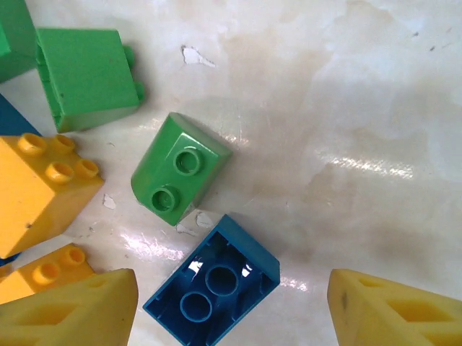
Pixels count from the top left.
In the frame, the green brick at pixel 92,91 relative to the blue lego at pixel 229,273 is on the left.
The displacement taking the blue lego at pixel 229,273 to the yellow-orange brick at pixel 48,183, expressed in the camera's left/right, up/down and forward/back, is 0.069 metres to the left, 0.038 metres up and 0.011 metres back.
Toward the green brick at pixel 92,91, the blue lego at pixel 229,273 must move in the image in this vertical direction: up.
